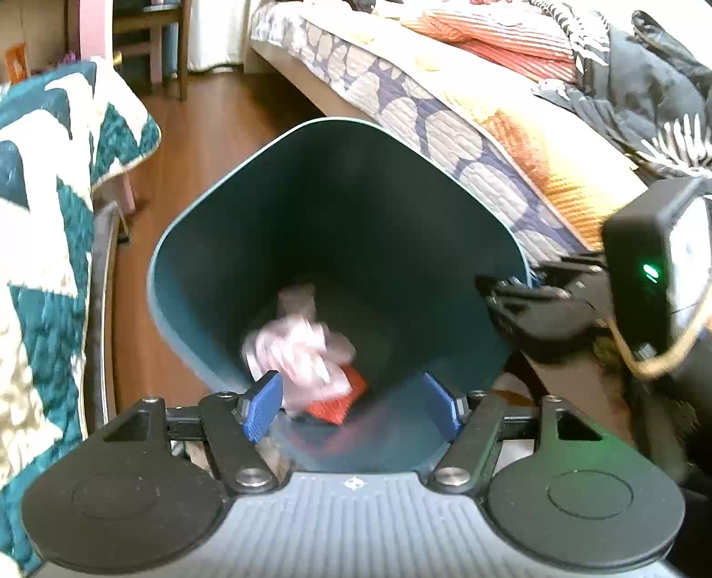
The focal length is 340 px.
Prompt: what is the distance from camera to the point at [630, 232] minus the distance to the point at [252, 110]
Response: -97.5 cm.

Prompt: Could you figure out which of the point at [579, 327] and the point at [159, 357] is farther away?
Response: The point at [159, 357] is further.

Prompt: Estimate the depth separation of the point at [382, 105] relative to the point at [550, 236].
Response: I'd say 20.5 cm.

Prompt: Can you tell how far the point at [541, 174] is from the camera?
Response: About 29.1 cm from the camera.

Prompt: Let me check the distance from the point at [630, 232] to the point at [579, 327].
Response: It comes to 5.8 cm.

